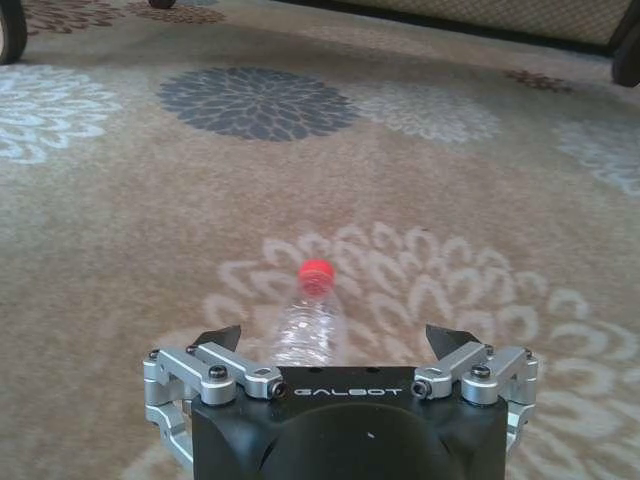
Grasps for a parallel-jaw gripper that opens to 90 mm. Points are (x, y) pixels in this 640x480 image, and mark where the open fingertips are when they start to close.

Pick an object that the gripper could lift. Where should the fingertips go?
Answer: [[274, 285], [356, 306]]

